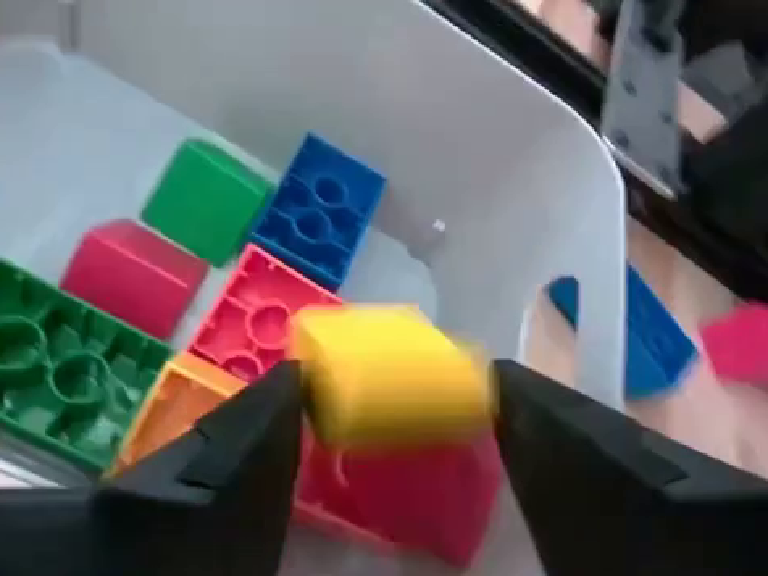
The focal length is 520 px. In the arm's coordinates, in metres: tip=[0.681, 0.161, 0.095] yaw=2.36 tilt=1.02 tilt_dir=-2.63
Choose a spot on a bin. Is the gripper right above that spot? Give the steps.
Bin: at (16, 105)
Where the gripper would land: (395, 386)
Offset right in the picture: about -0.104 m
Offset up in the picture: about 0.092 m
Picture right, in the arm's axes = (cos(yaw), sin(yaw)) = (cos(2.36), sin(2.36)) = (-0.710, 0.704)
Picture up, in the arm's axes = (-sin(yaw), cos(yaw)) = (-0.704, -0.710)
Move = offset right * picture right + offset up * picture up = -0.104 * (-0.710, 0.704) + 0.092 * (-0.704, -0.710) = (0.009, -0.139) m
Target = tip + move = (0.681, 0.161) + (0.009, -0.139) = (0.690, 0.022) m
Length of the move = sqrt(0.009^2 + (-0.139)^2) = 0.139 m
Lined up (within 0.02 m)? 0.139 >= 0.02, so no
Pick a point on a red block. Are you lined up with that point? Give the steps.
Red block: at (136, 275)
Where the gripper would land: (395, 386)
Offset right in the picture: about -0.056 m
Offset up in the picture: about 0.037 m
Picture right, in the arm's axes = (cos(yaw), sin(yaw)) = (cos(2.36), sin(2.36)) = (-0.710, 0.704)
Picture up, in the arm's axes = (-sin(yaw), cos(yaw)) = (-0.704, -0.710)
Move = offset right * picture right + offset up * picture up = -0.056 * (-0.710, 0.704) + 0.037 * (-0.704, -0.710) = (0.014, -0.066) m
Target = tip + move = (0.681, 0.161) + (0.014, -0.066) = (0.695, 0.095) m
Length of the move = sqrt(0.014^2 + (-0.066)^2) = 0.067 m
Lined up (within 0.02 m)? 0.067 >= 0.02, so no
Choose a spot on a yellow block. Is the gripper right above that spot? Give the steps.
Yellow block: at (400, 386)
Where the gripper would land: (395, 386)
Offset right in the picture: about -0.006 m
Offset up in the picture: about -0.006 m
Picture right, in the arm's axes = (cos(yaw), sin(yaw)) = (cos(2.36), sin(2.36)) = (-0.710, 0.704)
Picture up, in the arm's axes = (-sin(yaw), cos(yaw)) = (-0.704, -0.710)
Move = offset right * picture right + offset up * picture up = -0.006 * (-0.710, 0.704) + (-0.006) * (-0.704, -0.710) = (0.008, 0.000) m
Target = tip + move = (0.681, 0.161) + (0.008, 0.000) = (0.689, 0.161) m
Length of the move = sqrt(0.008^2 + 0.000^2) = 0.008 m
Lined up (within 0.02 m)? 0.008 < 0.02, so yes
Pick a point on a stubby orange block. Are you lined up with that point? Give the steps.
Stubby orange block: at (192, 388)
Where the gripper would land: (395, 386)
Offset right in the picture: about -0.038 m
Offset up in the picture: about 0.003 m
Picture right, in the arm's axes = (cos(yaw), sin(yaw)) = (cos(2.36), sin(2.36)) = (-0.710, 0.704)
Picture up, in the arm's axes = (-sin(yaw), cos(yaw)) = (-0.704, -0.710)
Move = offset right * picture right + offset up * picture up = -0.038 * (-0.710, 0.704) + 0.003 * (-0.704, -0.710) = (0.025, -0.029) m
Target = tip + move = (0.681, 0.161) + (0.025, -0.029) = (0.706, 0.132) m
Length of the move = sqrt(0.025^2 + (-0.029)^2) = 0.038 m
Lined up (within 0.02 m)? 0.038 >= 0.02, so no
